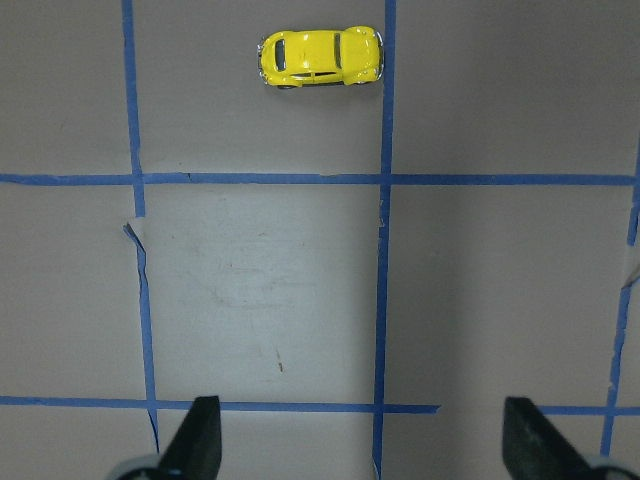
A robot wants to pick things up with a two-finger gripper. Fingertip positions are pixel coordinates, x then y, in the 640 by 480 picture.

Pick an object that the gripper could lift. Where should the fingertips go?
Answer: [[318, 25], [322, 98]]

